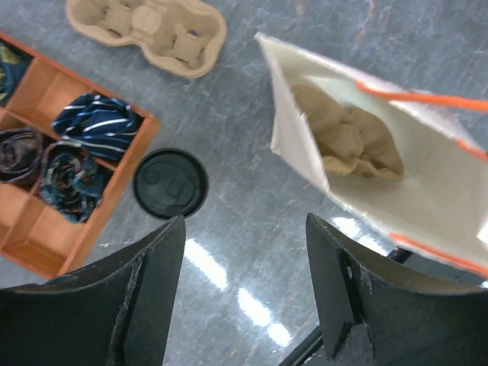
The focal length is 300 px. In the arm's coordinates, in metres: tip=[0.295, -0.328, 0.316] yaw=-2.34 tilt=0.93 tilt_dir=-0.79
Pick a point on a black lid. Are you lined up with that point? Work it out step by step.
Black lid: at (170, 187)
Going straight down, the gripper lands at: (241, 205)
Error right in the picture ≈ -0.083 m
Error up in the picture ≈ 0.025 m
Picture right, in the arm's axes = (cos(yaw), sin(yaw)) = (cos(-2.34), sin(-2.34)) = (-0.696, -0.718)
Picture up, in the arm's axes = (-sin(yaw), cos(yaw)) = (0.718, -0.696)
Move = error right · picture right + error up · picture up = -0.083 · (-0.696, -0.718) + 0.025 · (0.718, -0.696) = (0.076, 0.042) m
New position = tip + move = (0.295, -0.328) + (0.076, 0.042) = (0.371, -0.286) m
Distance to move = √(0.076² + 0.042²) = 0.087 m
Lined up (within 0.02 m)? 0.087 ≥ 0.02, so no
